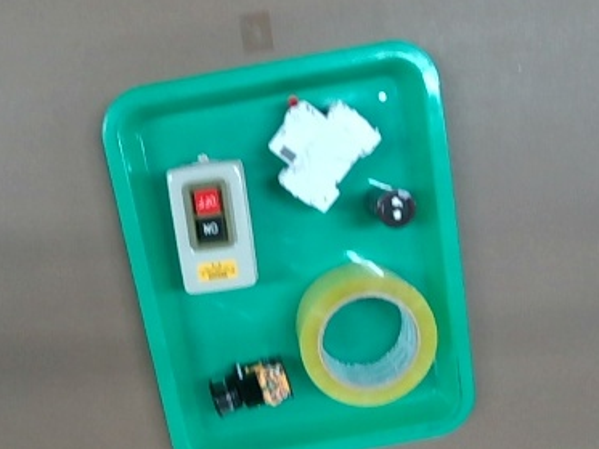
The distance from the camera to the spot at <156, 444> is 55 cm.
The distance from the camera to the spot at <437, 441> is 57 cm.
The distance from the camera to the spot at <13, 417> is 53 cm.
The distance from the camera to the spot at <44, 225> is 51 cm.
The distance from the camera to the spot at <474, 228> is 54 cm.
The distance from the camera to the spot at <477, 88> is 53 cm.
